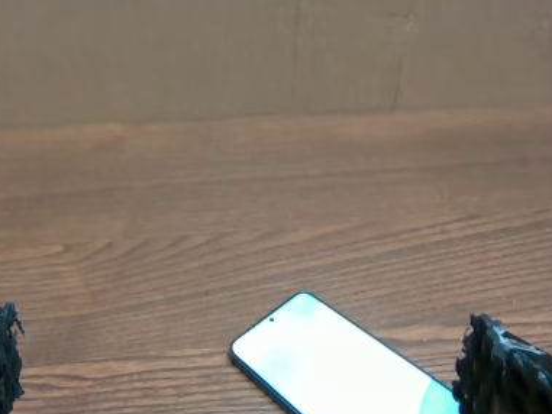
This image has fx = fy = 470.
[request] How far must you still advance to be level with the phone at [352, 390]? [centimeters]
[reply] About 11.6 centimeters along the axis.
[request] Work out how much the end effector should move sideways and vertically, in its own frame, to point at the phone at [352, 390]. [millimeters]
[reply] Move 61 millimeters right and 153 millimeters down.
